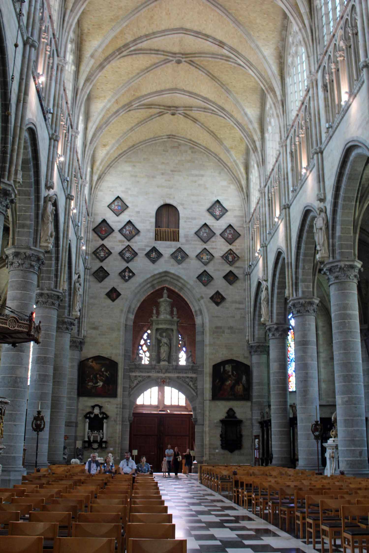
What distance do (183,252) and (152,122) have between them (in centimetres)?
823

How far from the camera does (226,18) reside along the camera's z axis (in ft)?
83.0

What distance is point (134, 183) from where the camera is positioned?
35.2 m

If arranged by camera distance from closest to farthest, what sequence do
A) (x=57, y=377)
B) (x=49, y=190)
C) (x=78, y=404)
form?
(x=49, y=190) → (x=57, y=377) → (x=78, y=404)

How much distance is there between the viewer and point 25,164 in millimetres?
16891

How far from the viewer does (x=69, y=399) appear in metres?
30.2

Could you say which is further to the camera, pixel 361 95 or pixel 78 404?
pixel 78 404

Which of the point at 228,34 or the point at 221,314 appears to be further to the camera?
the point at 221,314

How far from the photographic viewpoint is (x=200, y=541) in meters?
8.99

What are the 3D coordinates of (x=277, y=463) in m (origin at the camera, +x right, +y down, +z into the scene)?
(4.06, 8.12, 24.77)

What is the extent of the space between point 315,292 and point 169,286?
42.4 ft

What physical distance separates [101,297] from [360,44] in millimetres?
21218

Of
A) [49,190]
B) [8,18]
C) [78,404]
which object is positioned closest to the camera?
[8,18]

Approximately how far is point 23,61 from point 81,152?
1505 centimetres

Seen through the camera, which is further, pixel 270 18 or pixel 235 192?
pixel 235 192

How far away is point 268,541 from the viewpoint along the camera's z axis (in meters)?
9.03

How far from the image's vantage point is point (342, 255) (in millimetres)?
17797

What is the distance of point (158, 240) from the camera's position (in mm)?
34312

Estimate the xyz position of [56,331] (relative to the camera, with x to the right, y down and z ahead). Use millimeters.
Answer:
(-5521, 2355, 24516)

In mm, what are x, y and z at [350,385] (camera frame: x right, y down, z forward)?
(4808, 3173, 16531)

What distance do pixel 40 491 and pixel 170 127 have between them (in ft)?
97.5

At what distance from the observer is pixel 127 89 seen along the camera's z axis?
3072 centimetres

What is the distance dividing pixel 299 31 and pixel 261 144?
9.17 metres
